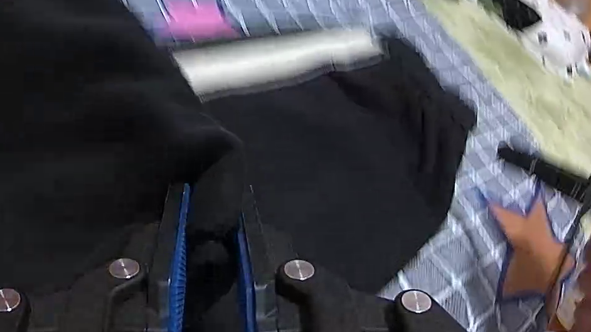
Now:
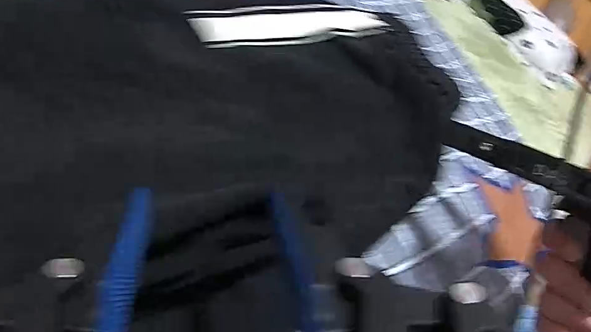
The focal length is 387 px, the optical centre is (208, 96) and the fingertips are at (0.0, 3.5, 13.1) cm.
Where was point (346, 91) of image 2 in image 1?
[344, 132]
